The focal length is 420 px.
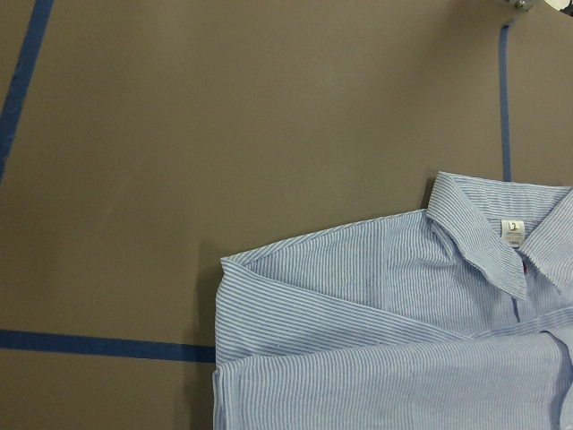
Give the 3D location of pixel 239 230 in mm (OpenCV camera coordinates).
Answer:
(-33, 9, 286)

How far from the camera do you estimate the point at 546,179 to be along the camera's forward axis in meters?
0.41

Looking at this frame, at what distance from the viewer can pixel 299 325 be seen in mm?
282

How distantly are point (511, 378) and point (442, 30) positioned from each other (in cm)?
31.6

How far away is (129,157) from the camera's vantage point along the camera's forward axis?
27.0 cm

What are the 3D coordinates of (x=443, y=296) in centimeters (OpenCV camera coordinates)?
(12.5, 6.3, 33.2)

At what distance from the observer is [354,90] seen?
1.134ft

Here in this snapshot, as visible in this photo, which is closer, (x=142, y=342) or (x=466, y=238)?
(x=142, y=342)

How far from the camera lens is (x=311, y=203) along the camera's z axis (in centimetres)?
31.0

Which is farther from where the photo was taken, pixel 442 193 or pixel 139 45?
pixel 442 193

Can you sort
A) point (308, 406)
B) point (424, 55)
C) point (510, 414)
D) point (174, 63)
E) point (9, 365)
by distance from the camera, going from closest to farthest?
point (9, 365)
point (308, 406)
point (174, 63)
point (510, 414)
point (424, 55)

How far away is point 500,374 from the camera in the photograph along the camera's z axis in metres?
0.32

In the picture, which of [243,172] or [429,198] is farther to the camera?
[429,198]

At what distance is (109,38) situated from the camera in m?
0.28

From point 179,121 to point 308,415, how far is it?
21.5 centimetres

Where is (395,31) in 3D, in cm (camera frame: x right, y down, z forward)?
(9.8, -16.8, 37.6)

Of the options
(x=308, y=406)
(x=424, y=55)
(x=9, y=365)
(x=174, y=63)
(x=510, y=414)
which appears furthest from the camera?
(x=424, y=55)

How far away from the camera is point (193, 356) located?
0.26 m

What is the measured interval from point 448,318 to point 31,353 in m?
0.29

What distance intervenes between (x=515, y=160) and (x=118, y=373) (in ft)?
1.24

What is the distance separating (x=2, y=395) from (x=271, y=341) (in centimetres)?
15.2

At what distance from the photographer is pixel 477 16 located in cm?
42.1

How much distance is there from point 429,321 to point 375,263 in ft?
0.21
